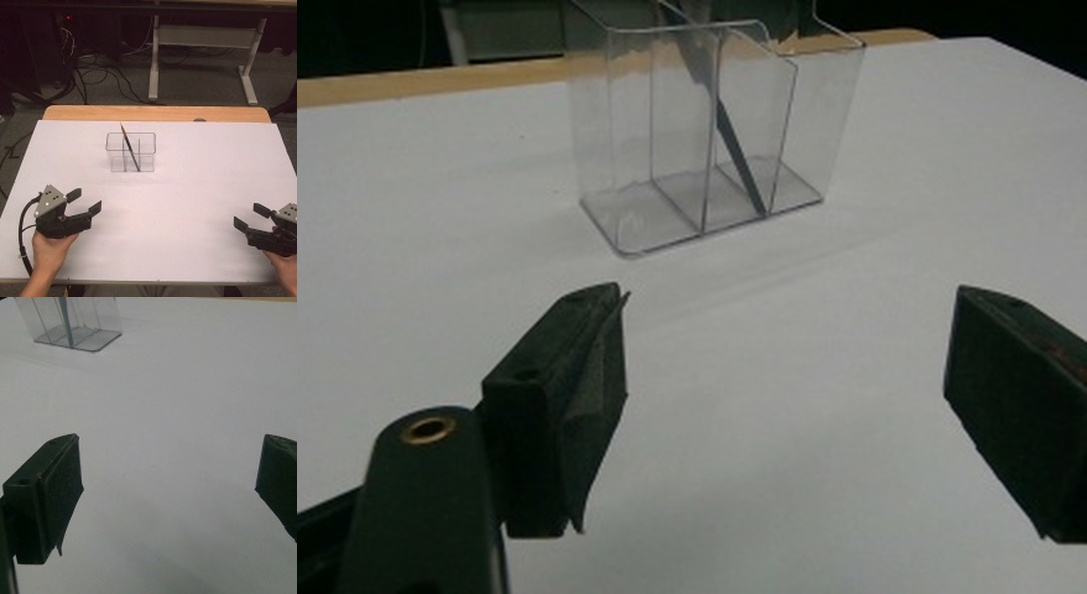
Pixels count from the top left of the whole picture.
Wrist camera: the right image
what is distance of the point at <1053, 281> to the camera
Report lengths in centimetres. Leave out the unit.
26.4
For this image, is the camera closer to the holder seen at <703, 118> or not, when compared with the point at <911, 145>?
yes
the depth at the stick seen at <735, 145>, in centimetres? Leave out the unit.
24.0
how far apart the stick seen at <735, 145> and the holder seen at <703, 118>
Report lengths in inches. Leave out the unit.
0.9
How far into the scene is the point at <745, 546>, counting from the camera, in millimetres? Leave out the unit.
156
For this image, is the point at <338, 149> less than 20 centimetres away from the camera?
no
